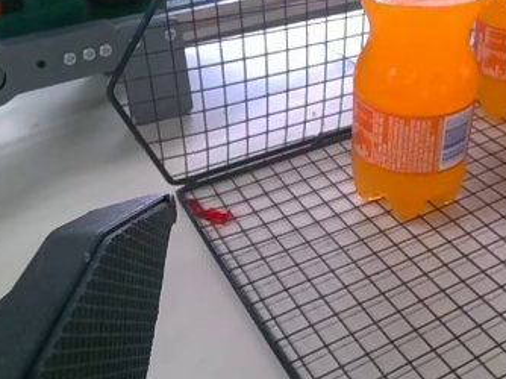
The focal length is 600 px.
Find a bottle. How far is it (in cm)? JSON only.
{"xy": [414, 90], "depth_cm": 27.8}
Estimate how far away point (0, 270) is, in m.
0.304
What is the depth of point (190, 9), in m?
0.401
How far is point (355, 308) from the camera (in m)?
0.273
